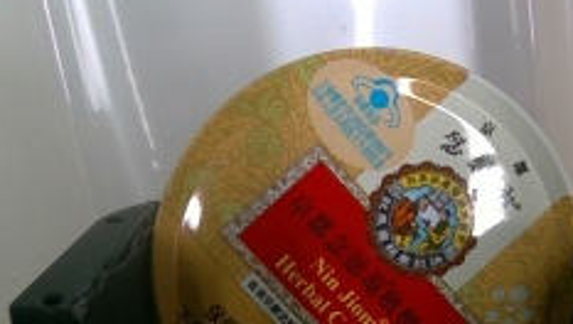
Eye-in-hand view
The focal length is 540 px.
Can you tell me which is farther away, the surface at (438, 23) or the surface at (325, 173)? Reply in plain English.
The surface at (438, 23) is the more distant one.

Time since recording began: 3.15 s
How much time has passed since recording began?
3.15 s

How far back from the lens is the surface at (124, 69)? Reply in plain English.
Maybe 168 millimetres.

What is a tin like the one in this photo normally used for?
It is normally used to hold herbal candies or lozenges.

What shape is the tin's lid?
Round

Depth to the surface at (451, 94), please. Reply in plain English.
About 78 millimetres.

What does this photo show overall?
A tin with a gold, white and red lid printed with Chinese and English text is seen up close. A dark block-like piece touches its left side, and the background is a pale, shiny surface with bright reflections.

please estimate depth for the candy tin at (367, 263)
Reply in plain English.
79 millimetres.

